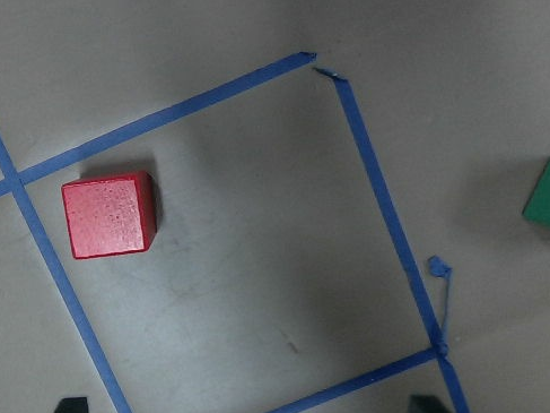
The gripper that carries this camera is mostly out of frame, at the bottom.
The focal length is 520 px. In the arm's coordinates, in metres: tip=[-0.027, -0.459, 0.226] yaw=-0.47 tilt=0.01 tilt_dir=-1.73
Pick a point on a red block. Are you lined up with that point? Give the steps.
Red block: at (110, 209)
Spot straight below the gripper: (229, 258)
Gap right in the image ~ -0.076 m
Gap up in the image ~ 0.043 m
Image right, in the arm's axes = (cos(yaw), sin(yaw)) = (cos(-0.47), sin(-0.47)) = (0.892, -0.453)
Image up, in the arm's axes = (-sin(yaw), cos(yaw)) = (0.453, 0.892)
Move = gap right * image right + gap up * image up = -0.076 * (0.892, -0.453) + 0.043 * (0.453, 0.892) = (-0.048, 0.073) m
New position = tip + move = (-0.027, -0.459) + (-0.048, 0.073) = (-0.075, -0.386) m
Length of the move = sqrt((-0.048)**2 + 0.073**2) = 0.087 m
Lined up (within 0.02 m)? 0.087 >= 0.02, so no
